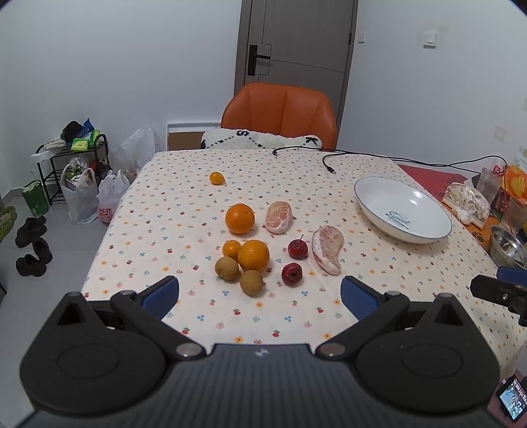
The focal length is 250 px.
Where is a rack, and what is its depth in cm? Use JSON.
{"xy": [53, 177], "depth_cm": 154.1}
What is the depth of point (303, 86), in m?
1.645
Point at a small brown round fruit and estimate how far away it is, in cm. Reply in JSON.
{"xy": [226, 268], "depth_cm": 26.5}
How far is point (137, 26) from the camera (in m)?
1.138
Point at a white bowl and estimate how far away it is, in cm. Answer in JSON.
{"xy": [407, 214], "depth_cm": 42.5}
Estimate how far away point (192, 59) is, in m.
1.394
